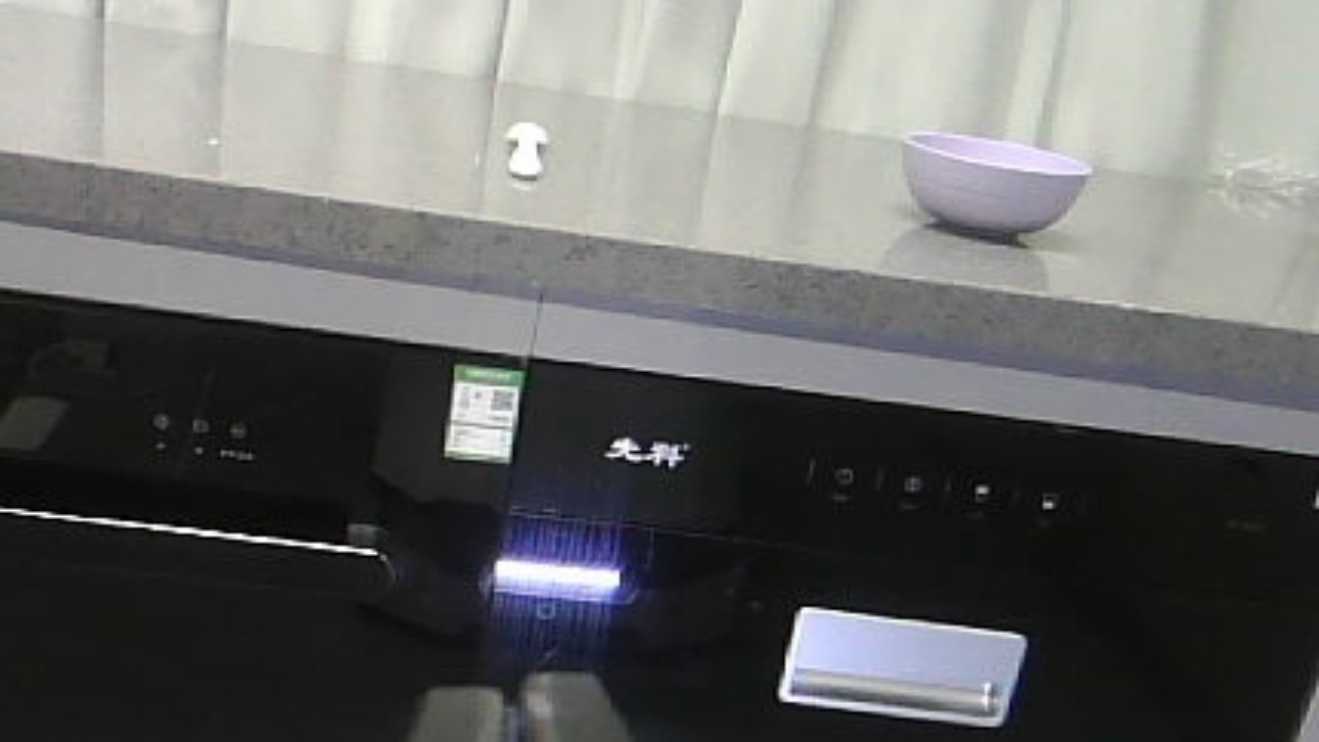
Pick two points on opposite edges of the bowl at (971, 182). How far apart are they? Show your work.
Physical span ≈ 11.2 cm
Edge pixels: (906, 169), (1069, 202)
Span in the image = √((1069 - 906)² + (202 - 169)²) = 166 px
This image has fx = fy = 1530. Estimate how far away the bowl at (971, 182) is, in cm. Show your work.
Depth = focal length × physical span / span in the image = 1530 × 11.2 / 166 = 103.2 cm
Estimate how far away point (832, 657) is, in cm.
106.0
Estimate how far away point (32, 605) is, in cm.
101.4
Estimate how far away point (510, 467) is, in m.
1.002
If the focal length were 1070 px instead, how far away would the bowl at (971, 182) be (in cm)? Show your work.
Depth = focal length × physical span / span in the image = 1070 × 11.2 / 166 = 72.2 cm
